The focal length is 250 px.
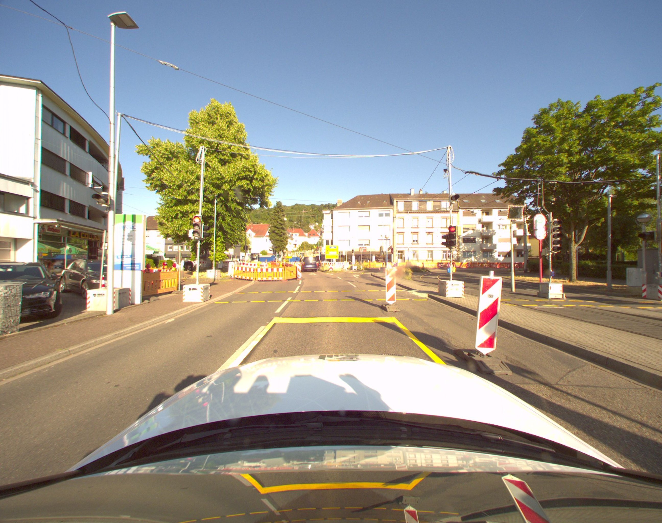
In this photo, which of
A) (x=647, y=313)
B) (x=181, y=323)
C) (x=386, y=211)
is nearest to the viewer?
(x=181, y=323)

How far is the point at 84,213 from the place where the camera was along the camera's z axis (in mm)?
19714

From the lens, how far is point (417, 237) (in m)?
50.9

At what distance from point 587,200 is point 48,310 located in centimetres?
2397

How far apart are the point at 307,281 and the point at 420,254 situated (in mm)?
37966

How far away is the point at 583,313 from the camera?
725cm

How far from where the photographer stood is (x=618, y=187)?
14917mm

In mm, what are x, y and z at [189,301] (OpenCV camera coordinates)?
(-5537, 1545, 9374)

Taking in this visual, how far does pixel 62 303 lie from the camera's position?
6.48m

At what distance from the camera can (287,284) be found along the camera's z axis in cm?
1608

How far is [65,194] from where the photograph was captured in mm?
17308

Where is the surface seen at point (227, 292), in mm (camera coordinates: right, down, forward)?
(-5465, 1611, 12489)

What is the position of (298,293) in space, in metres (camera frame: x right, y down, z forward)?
(-1.72, 1.51, 11.55)

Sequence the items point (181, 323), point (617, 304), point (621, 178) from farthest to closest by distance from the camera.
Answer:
point (621, 178) → point (617, 304) → point (181, 323)

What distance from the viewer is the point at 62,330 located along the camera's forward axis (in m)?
5.30

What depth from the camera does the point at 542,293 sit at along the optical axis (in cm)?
1092

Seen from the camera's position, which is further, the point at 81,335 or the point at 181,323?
the point at 181,323

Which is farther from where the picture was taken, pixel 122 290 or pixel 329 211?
pixel 329 211

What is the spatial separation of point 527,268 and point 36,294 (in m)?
45.0

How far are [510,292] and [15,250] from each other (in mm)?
27604

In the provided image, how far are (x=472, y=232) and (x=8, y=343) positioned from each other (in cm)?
5723

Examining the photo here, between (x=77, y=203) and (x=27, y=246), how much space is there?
17.8 ft

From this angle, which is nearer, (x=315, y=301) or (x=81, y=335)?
(x=81, y=335)
